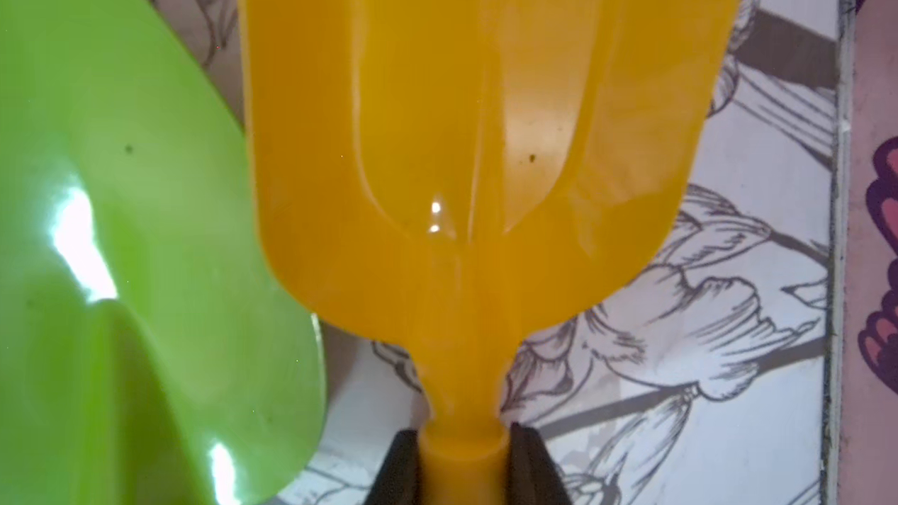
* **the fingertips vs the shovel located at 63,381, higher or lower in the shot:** lower
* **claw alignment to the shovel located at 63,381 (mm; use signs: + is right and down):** [-67, -26]
